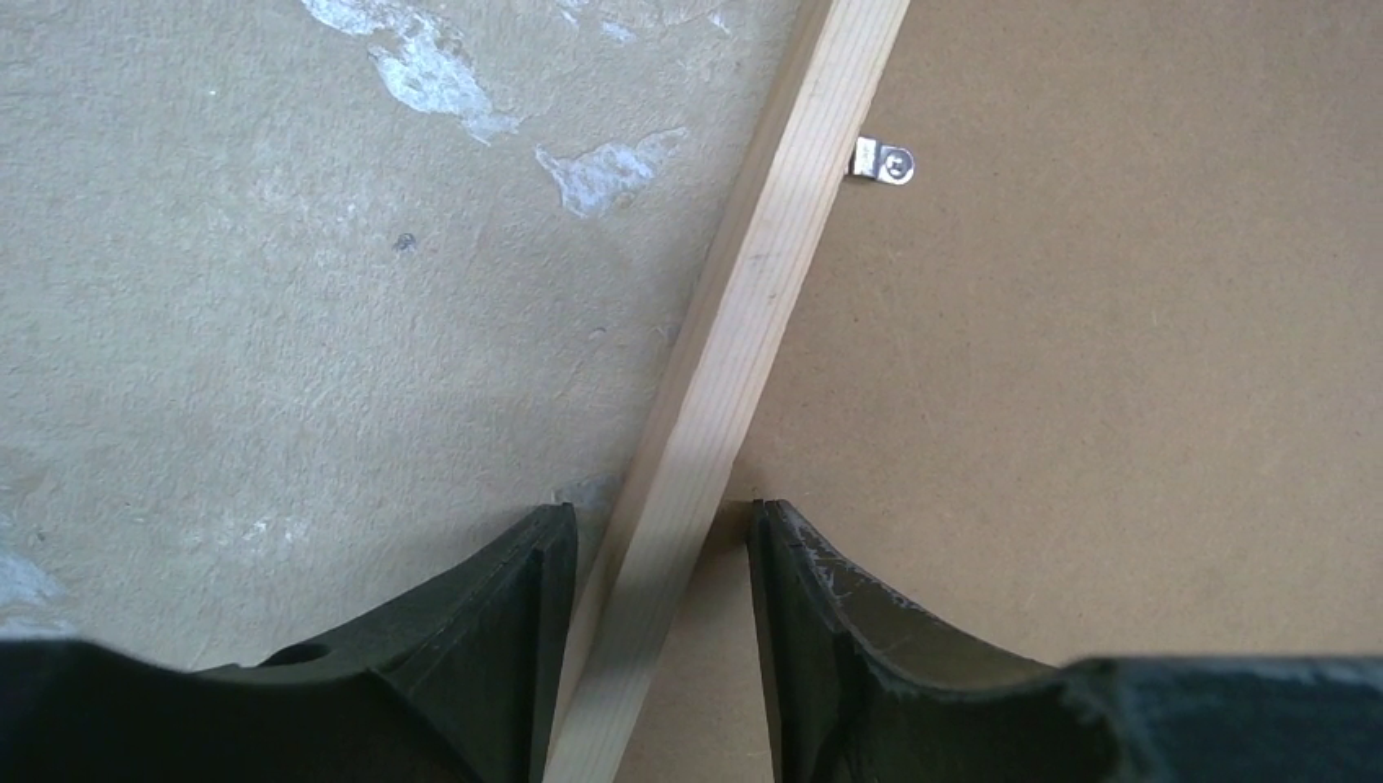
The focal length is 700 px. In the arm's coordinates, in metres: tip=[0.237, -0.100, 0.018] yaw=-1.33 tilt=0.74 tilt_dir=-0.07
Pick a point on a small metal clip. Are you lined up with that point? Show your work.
Small metal clip: pixel (881, 162)
Where the gripper would land if lowered vertically: (665, 516)
Offset right in the picture ≈ 0.051 m
Offset up in the picture ≈ 0.076 m
Picture right, in the arm's axes = (cos(yaw), sin(yaw)) = (cos(-1.33), sin(-1.33)) = (0.238, -0.971)
Picture up, in the arm's axes = (-sin(yaw), cos(yaw)) = (0.971, 0.238)
Move = offset right × picture right + offset up × picture up = 0.051 × (0.238, -0.971) + 0.076 × (0.971, 0.238) = (0.086, -0.031) m
Target = tip + move = (0.237, -0.100) + (0.086, -0.031) = (0.323, -0.131) m
Distance to move = √(0.086² + (-0.031)²) = 0.091 m
Lined up (within 0.02 m)? 0.091 ≥ 0.02, so no
